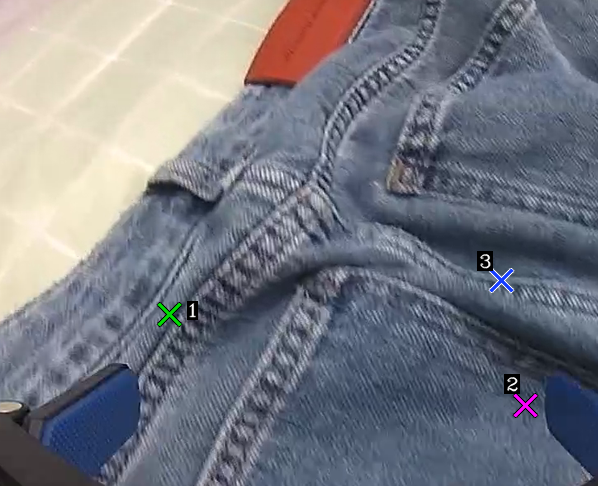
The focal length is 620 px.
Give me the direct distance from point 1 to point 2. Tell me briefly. Straight line: 0.110 m.
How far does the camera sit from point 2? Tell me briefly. Depth: 0.173 m.
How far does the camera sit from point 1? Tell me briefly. Roughly 0.179 m from the viewpoint.
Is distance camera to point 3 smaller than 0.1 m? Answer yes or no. No
